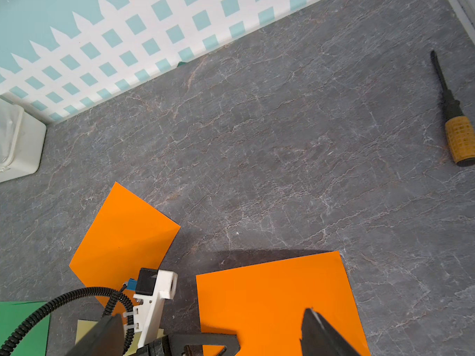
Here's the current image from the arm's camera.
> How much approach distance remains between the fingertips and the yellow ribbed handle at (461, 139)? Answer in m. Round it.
The yellow ribbed handle at (461, 139) is 0.21 metres ahead.
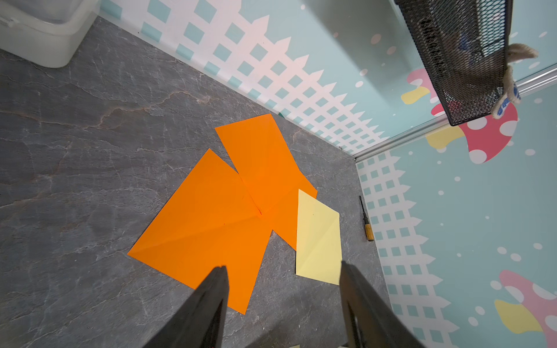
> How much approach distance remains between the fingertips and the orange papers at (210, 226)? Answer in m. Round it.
The orange papers at (210, 226) is 0.18 metres ahead.
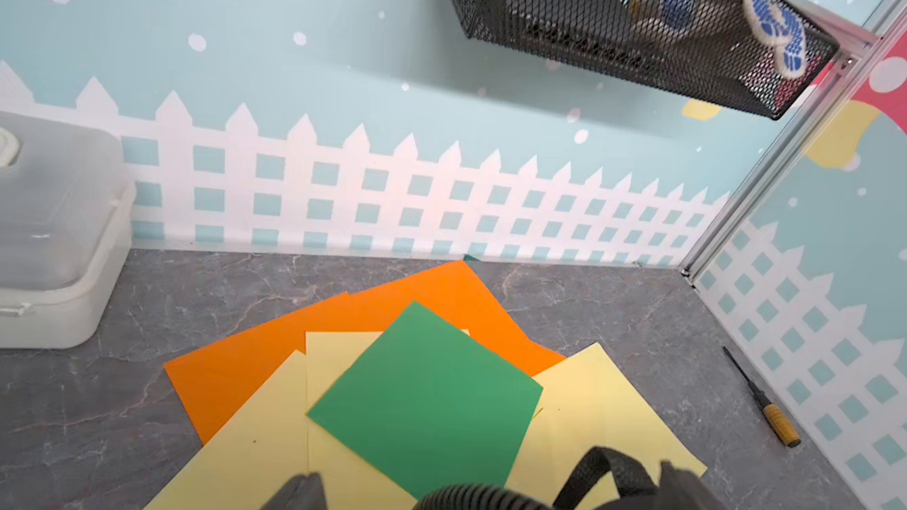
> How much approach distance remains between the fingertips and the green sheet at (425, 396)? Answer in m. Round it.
The green sheet at (425, 396) is 0.30 metres ahead.
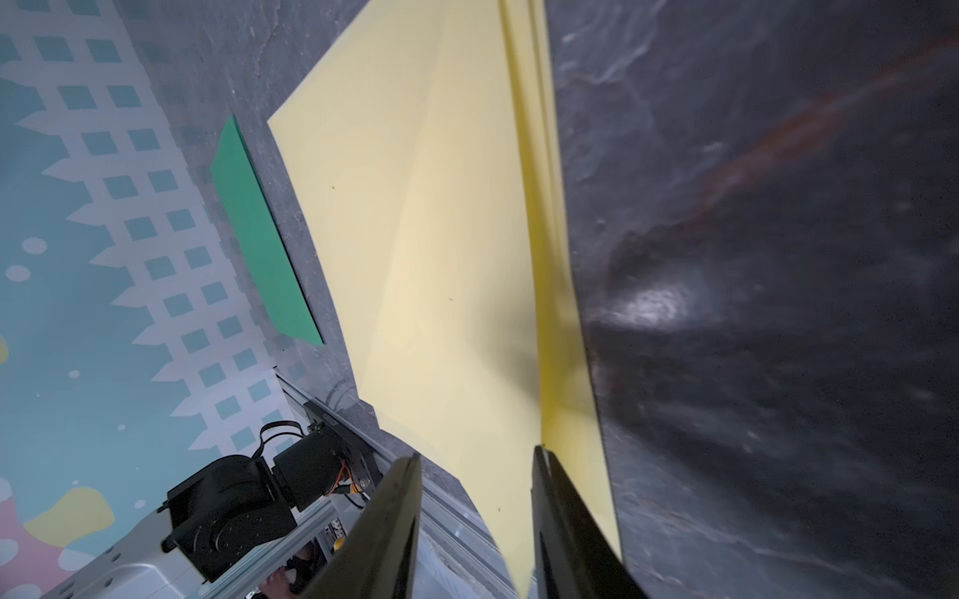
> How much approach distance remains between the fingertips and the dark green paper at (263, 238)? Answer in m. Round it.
The dark green paper at (263, 238) is 0.25 metres ahead.
